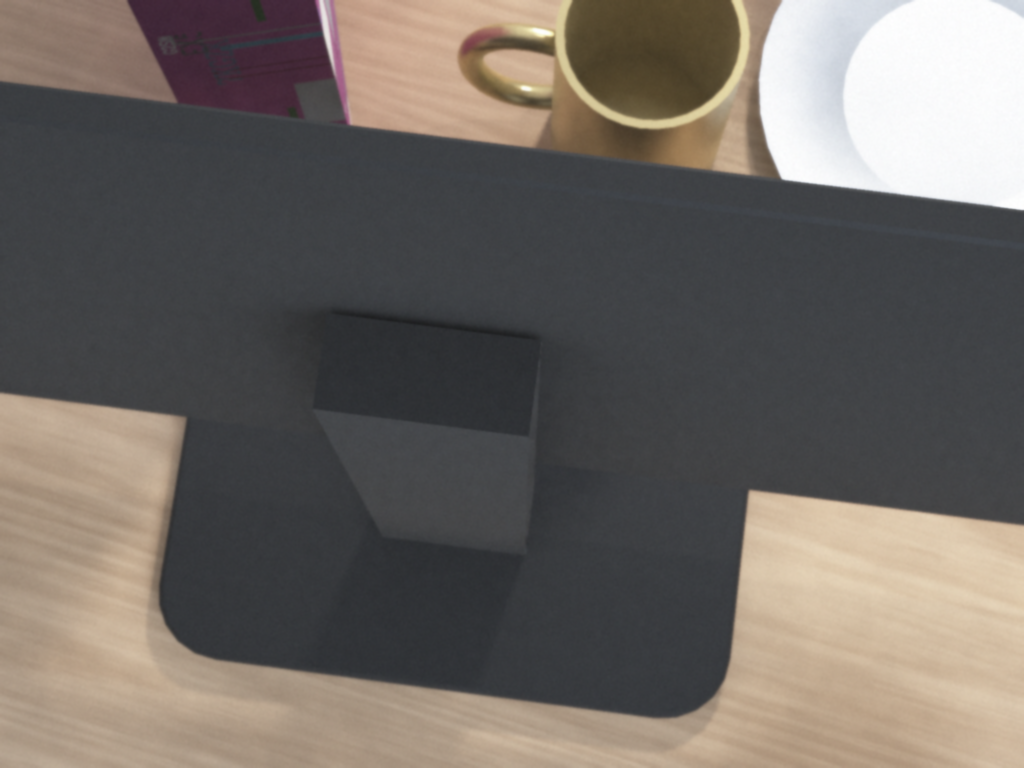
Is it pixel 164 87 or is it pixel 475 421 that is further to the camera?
pixel 164 87

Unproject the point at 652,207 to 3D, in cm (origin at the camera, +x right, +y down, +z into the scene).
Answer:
(2.7, -3.4, 38.9)

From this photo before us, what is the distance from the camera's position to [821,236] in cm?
39.3

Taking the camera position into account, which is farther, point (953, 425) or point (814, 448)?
point (814, 448)

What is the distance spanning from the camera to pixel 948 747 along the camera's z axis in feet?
2.517

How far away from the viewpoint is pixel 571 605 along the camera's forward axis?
30.24 inches

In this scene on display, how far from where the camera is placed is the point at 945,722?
0.769m

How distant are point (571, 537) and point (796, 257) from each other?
0.374m

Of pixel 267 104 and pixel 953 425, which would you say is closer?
pixel 953 425

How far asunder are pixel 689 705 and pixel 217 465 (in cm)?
20.3

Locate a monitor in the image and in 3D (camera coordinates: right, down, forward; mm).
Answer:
(443, 373), at (-17, -3, 510)

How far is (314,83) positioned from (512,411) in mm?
251

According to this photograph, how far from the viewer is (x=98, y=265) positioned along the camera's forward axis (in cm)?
50.1

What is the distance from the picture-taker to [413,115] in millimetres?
817

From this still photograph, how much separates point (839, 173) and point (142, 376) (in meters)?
0.302

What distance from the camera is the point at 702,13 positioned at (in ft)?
2.467

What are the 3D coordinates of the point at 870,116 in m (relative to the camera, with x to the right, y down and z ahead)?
(0.144, -0.108, 0.812)

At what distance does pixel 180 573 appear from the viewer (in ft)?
2.529
